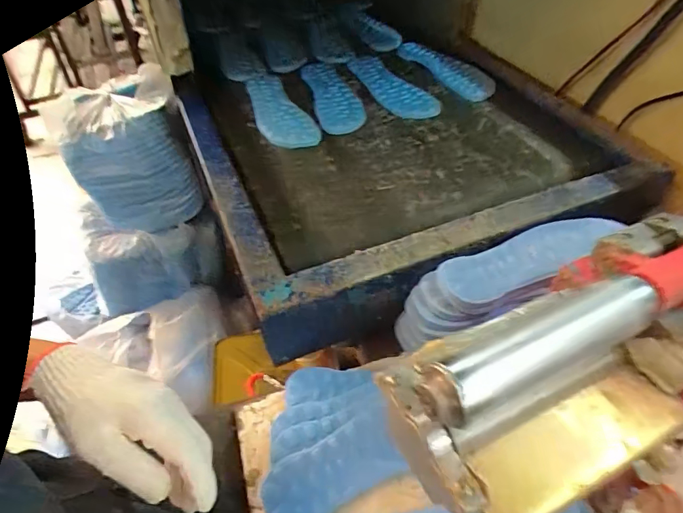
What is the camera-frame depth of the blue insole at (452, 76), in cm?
88.5
